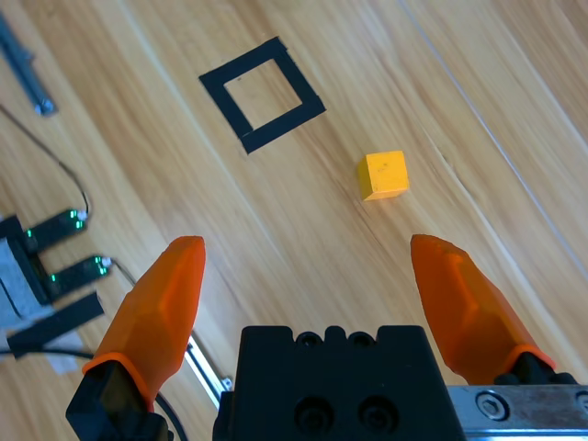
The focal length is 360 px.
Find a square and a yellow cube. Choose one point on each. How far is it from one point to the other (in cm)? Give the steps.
Square: pixel (254, 138), depth: about 38.8 cm
Yellow cube: pixel (382, 170), depth: about 35.9 cm
Difference in the image plane: about 13.7 cm
Depth difference = 38.8 - 35.9 = 2.9 cm
Straight-line distance = sqrt(difference in the image plane^2 + depth difference^2) = sqrt(13.7^2 + 2.9^2) = 14.0 cm
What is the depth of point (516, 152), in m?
0.42
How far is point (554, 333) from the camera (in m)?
0.40
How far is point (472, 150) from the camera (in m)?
0.41
